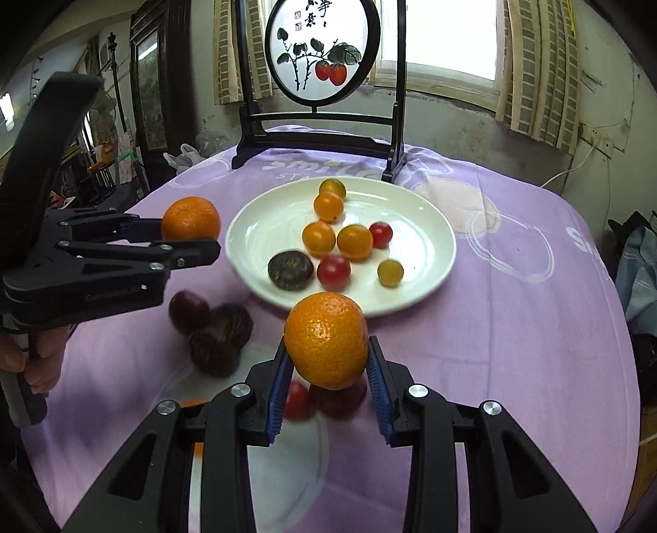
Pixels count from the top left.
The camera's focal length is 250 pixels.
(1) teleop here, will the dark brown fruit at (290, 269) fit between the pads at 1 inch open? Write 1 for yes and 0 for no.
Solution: 0
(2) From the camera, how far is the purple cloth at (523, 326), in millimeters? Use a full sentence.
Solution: From the lens, the purple cloth at (523, 326) is about 200 millimeters away.
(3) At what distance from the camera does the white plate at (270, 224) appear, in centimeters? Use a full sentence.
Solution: Seen from the camera, the white plate at (270, 224) lies at a depth of 31.8 centimeters.
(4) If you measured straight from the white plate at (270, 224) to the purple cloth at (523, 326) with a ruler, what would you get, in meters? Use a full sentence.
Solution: Taking depth into account, the white plate at (270, 224) and the purple cloth at (523, 326) are 0.323 meters apart.
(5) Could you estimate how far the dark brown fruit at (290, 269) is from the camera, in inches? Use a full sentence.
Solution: The dark brown fruit at (290, 269) has a depth from the camera of 9.1 inches.
